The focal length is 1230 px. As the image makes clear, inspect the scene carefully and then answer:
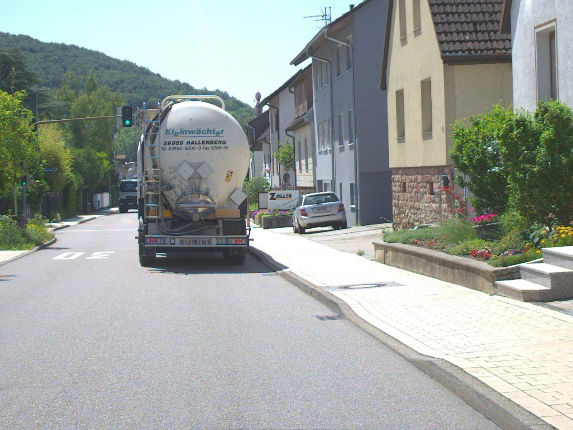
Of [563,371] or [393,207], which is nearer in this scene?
[563,371]

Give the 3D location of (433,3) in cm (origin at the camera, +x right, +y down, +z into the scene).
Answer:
(378, -541, 3155)

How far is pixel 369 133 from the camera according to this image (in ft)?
145

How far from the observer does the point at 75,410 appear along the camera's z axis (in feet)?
28.5

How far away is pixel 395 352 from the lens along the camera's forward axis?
1205 centimetres

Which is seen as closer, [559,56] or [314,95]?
[559,56]

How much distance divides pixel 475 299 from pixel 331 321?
1.97m

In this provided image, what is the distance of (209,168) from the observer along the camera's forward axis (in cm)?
2644

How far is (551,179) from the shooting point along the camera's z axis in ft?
55.8

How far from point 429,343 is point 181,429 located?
15.3ft

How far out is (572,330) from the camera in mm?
11899

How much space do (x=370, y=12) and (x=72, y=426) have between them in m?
37.4

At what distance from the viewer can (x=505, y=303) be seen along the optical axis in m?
14.9

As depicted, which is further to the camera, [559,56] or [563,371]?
[559,56]

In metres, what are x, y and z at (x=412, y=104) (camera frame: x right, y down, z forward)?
(3.67, -3.23, 35.91)

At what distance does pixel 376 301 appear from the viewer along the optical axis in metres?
16.3

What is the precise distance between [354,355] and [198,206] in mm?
14819

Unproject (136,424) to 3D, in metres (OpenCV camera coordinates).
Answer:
(-1.00, 1.39, 8.16)

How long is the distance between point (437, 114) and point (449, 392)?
23.2m

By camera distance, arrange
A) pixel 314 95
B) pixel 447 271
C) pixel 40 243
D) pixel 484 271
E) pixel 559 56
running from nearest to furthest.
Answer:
pixel 484 271, pixel 447 271, pixel 559 56, pixel 40 243, pixel 314 95

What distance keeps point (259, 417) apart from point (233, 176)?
18.4m

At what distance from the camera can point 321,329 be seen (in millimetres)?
14195

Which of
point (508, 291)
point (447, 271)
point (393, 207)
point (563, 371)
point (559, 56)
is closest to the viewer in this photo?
point (563, 371)
